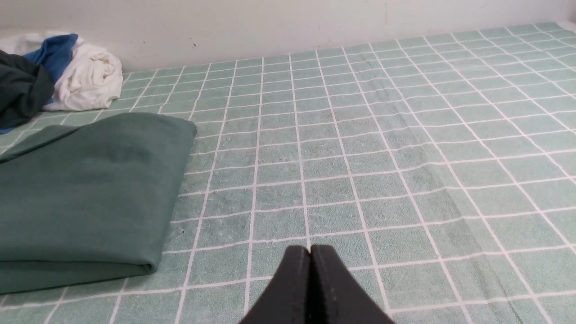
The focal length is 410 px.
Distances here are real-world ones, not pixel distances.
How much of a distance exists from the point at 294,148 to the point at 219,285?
0.20 m

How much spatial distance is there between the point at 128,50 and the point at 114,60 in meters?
0.04

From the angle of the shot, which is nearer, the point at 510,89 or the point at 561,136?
the point at 561,136

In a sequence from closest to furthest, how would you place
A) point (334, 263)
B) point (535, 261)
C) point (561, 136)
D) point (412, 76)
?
point (334, 263) < point (535, 261) < point (561, 136) < point (412, 76)

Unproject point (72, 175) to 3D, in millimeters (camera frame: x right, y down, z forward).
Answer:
(-207, 5, 379)

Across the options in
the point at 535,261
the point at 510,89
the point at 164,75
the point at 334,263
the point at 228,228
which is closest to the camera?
the point at 334,263

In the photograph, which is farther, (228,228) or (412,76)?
(412,76)

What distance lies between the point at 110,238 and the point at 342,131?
27.3 centimetres

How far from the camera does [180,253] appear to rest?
33.4 centimetres

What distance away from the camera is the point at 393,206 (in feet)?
1.16

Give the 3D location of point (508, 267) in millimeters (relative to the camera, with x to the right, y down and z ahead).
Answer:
(147, 68, 285)

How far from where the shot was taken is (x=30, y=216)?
0.34 metres

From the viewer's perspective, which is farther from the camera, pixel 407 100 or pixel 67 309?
pixel 407 100

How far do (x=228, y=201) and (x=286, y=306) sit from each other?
309mm

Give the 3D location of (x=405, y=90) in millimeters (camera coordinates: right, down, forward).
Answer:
(147, -107, 554)

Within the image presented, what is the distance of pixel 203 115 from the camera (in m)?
0.55

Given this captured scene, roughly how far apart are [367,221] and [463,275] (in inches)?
3.40

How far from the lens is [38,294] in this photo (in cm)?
31.0

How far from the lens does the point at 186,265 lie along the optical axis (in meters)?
0.32

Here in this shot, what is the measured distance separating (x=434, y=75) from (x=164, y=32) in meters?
0.46

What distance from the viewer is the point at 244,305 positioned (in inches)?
11.14

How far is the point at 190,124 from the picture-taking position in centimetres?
46.9

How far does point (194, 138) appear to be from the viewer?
0.47 meters
